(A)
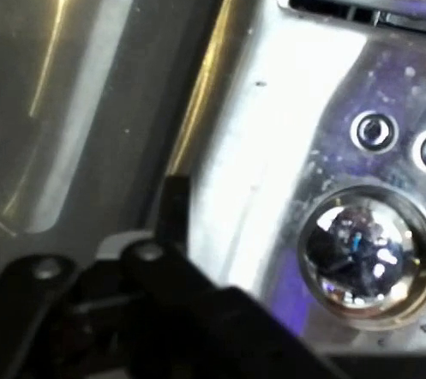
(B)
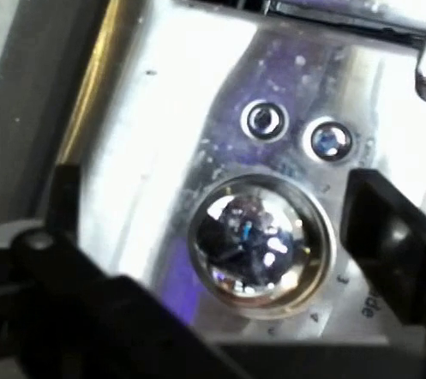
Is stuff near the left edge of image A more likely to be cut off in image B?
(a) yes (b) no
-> a
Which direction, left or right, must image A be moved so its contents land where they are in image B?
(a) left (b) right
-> a
